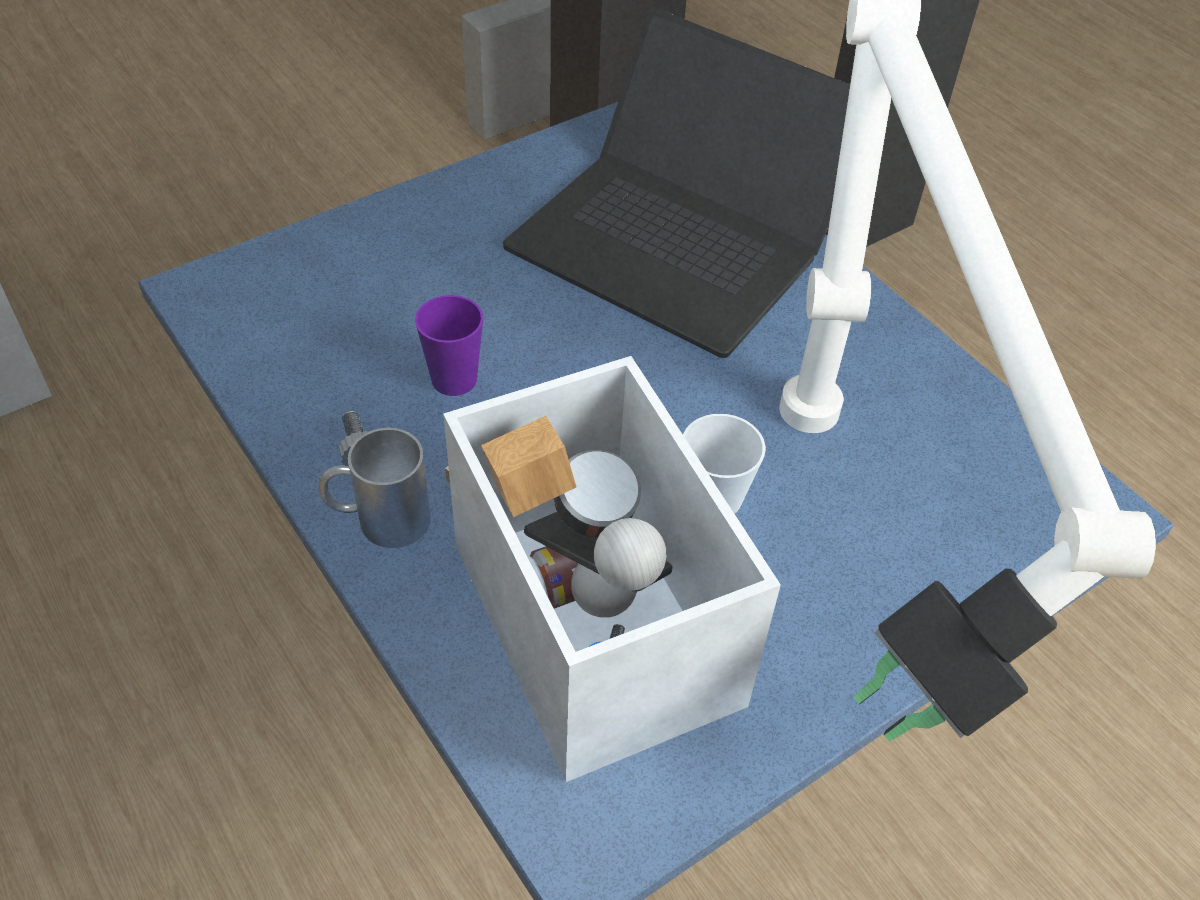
**Question:** Please report the distance between the lens and the cup seen at <451, 356>. In m, please. Number only.
**Answer:** 1.41

**Question:** How far away from the viewer does the mug seen at <389, 502> sit in m? Number only.
**Answer:** 1.27

**Question:** the surface at <433, 755> vs the surface at <1022, 375>, which is further away
**Answer:** surface at <433, 755>

**Question:** how far between the cup seen at <451, 356> and the ball seen at <630, 554>
In m, please. Number only.
**Answer:** 0.42

**Question:** The ball seen at <630, 554>: less than 2 m from camera? (yes/no)
**Answer:** yes

